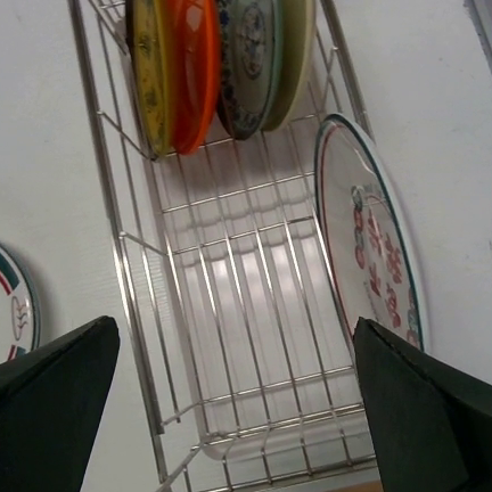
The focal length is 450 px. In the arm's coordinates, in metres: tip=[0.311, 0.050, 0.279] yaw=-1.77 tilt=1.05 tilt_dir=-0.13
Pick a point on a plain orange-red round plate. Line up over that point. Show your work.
Plain orange-red round plate: pixel (197, 42)
Going straight down, the gripper lands at: (279, 342)
Gap right in the image: about -0.048 m
Gap up in the image: about 0.196 m
Image right, in the arm's axes = (cos(yaw), sin(yaw)) = (cos(-1.77), sin(-1.77)) = (-0.198, -0.980)
Image up, in the arm's axes = (-sin(yaw), cos(yaw)) = (0.980, -0.198)
Move = gap right * image right + gap up * image up = -0.048 * (-0.198, -0.980) + 0.196 * (0.980, -0.198) = (0.202, 0.008) m
Goal = tip + move = (0.311, 0.050) + (0.202, 0.008) = (0.513, 0.058) m
Length of the move = sqrt(0.202^2 + 0.008^2) = 0.202 m
Lined up before the move (within 0.02 m)? 0.202 >= 0.02, so no
